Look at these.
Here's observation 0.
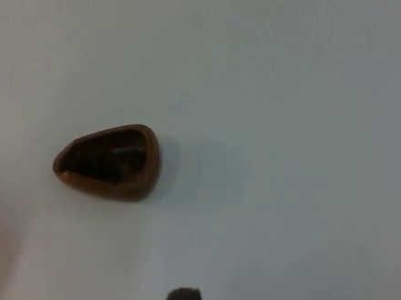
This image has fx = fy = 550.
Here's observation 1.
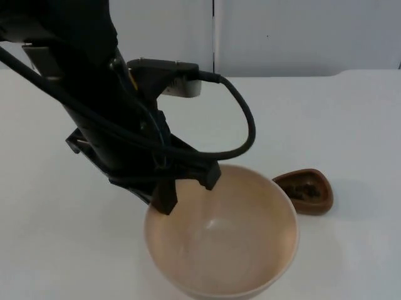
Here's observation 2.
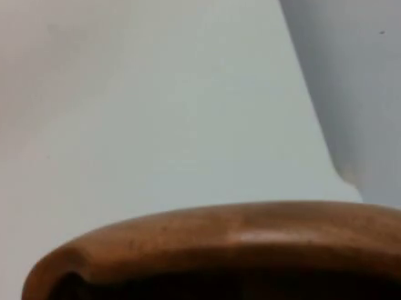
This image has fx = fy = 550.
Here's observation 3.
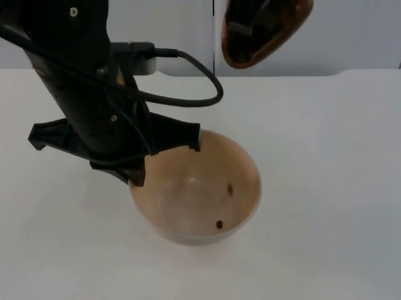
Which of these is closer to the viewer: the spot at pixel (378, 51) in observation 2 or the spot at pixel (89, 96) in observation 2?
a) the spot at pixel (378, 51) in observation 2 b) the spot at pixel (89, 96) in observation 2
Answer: b)
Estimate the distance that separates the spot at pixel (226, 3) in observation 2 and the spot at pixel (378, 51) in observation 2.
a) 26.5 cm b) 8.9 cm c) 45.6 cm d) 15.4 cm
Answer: d)
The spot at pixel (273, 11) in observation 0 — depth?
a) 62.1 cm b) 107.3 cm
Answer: a)
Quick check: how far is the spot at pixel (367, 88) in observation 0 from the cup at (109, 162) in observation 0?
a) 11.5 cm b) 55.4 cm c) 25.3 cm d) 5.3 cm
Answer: c)
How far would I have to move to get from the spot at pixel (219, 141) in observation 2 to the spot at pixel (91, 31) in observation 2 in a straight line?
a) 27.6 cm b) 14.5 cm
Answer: b)
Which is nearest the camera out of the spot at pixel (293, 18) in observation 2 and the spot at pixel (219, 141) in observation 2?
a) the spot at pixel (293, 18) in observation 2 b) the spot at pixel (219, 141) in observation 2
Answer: b)
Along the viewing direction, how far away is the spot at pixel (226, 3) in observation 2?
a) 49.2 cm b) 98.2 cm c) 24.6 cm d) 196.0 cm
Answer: a)
